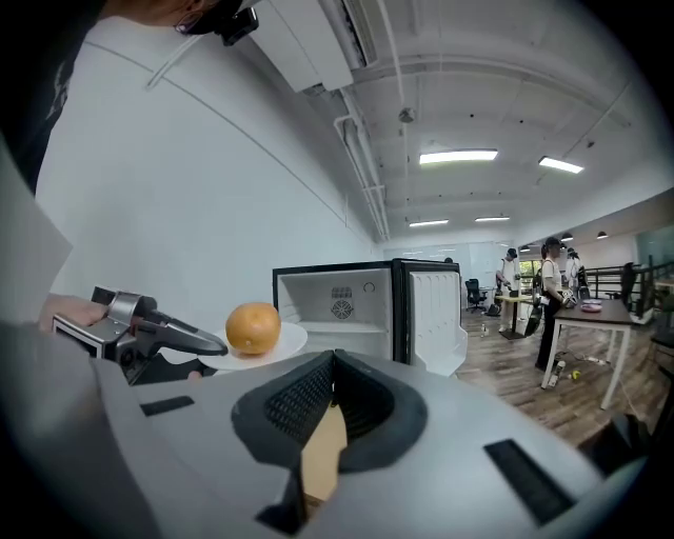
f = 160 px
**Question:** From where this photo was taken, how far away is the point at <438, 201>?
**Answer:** 3.84 m

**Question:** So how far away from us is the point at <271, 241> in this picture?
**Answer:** 0.93 m

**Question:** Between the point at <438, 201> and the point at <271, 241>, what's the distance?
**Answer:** 4.70 m

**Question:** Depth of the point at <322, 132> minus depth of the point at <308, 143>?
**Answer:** 0.31 m

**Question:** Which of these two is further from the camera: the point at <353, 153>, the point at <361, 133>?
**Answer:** the point at <353, 153>

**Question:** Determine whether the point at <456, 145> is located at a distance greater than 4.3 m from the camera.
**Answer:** no

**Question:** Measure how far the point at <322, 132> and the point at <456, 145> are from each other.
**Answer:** 2.09 m

